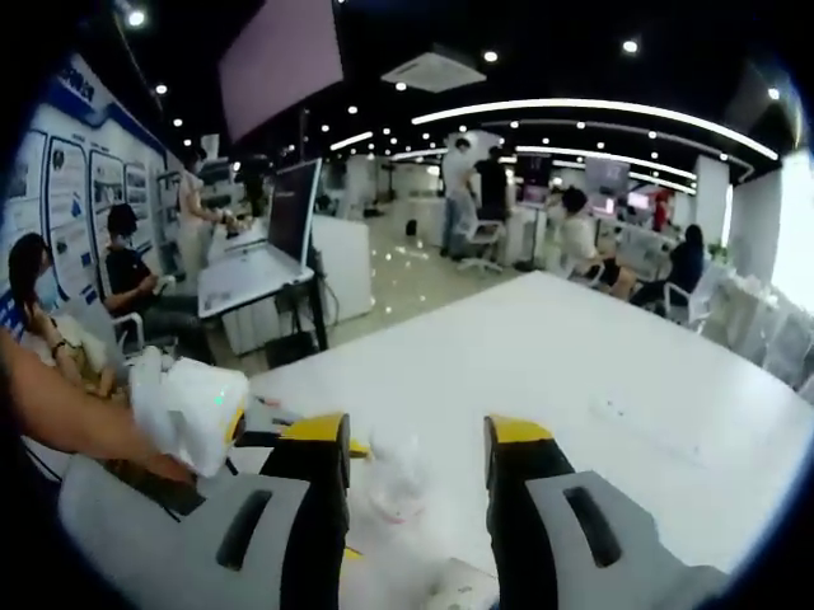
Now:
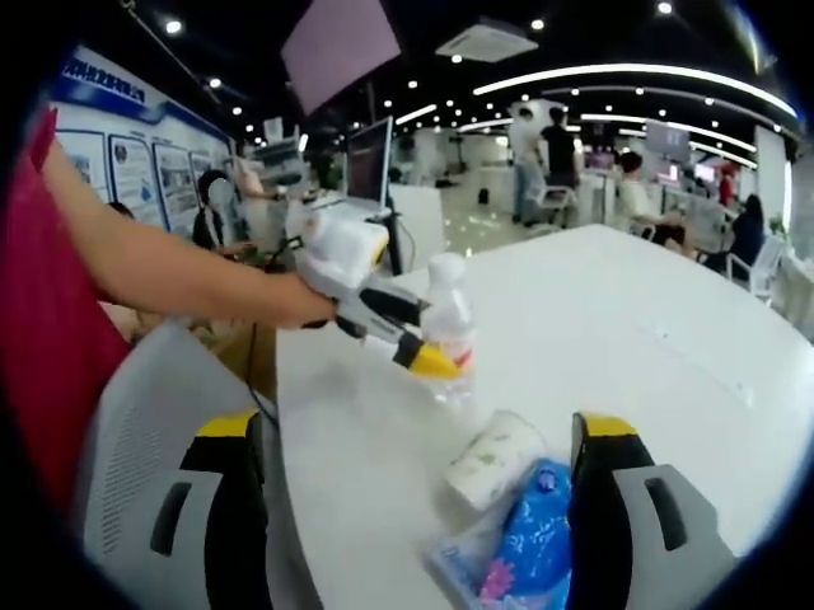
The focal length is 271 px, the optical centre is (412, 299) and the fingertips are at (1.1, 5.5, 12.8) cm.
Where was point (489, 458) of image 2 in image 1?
[454, 608]
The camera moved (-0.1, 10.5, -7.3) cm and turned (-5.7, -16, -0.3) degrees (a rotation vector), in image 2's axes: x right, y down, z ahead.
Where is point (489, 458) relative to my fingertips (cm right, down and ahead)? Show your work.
In image 1: (454, 608)
Lens distortion: too large to triangulate
Depth ≈ 18.1 cm
Right of the camera ≈ 6.0 cm
Down from the camera ≈ 12.6 cm
Offset = (right, down, depth) − fingertips = (6.0, 12.6, 18.1) − (1.1, 5.5, 12.8) = (4.9, 7.1, 5.3) cm
Between the fingers? no
